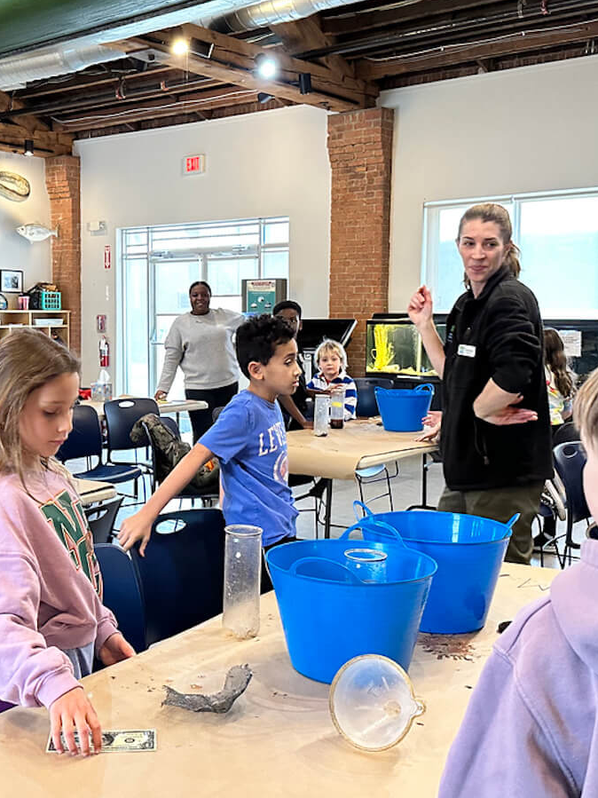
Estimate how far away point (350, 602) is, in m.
1.578
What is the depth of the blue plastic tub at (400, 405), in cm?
500.4
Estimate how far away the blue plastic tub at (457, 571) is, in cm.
186.7
